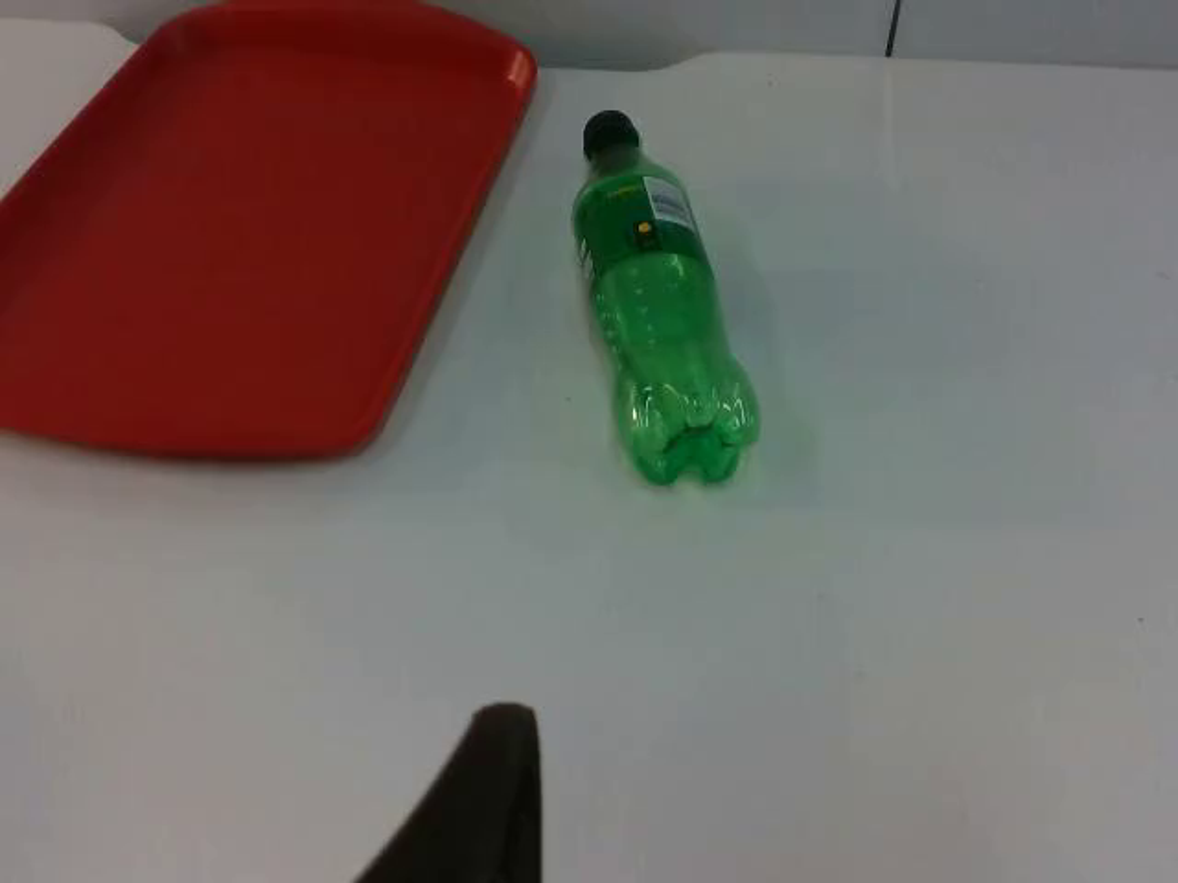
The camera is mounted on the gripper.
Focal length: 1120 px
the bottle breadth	6 centimetres
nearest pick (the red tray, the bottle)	The bottle
